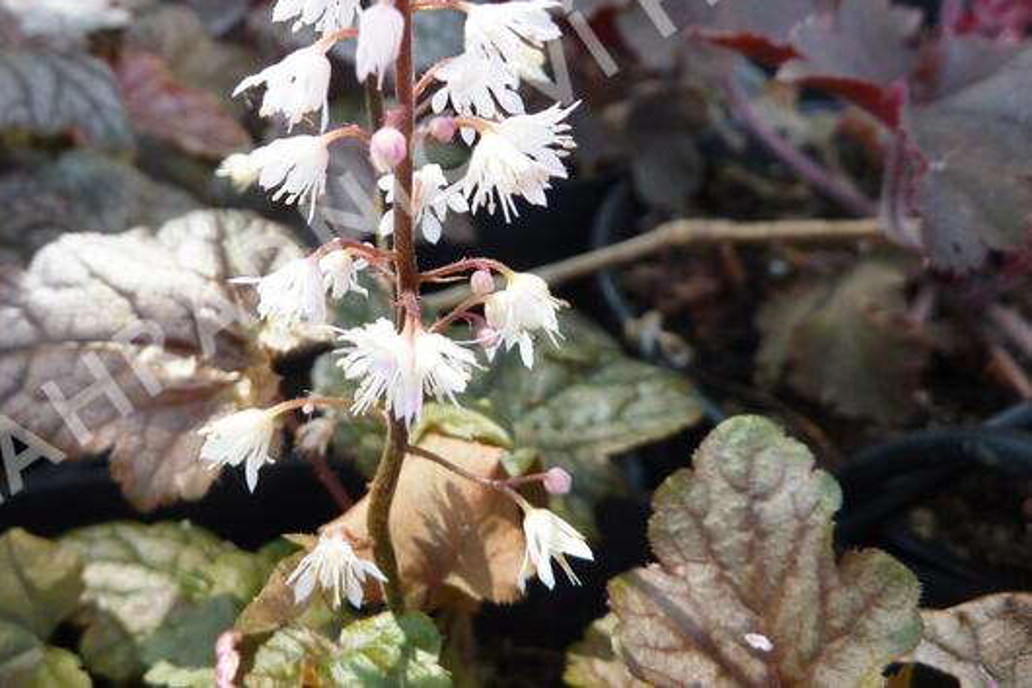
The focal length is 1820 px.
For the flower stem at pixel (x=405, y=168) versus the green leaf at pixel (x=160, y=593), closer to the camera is the flower stem.
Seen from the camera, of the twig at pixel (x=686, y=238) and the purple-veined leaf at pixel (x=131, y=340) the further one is the twig.
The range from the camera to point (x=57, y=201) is 18 inches.
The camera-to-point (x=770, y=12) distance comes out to 20 inches.
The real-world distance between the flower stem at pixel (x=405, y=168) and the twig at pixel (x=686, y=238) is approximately 8 inches.
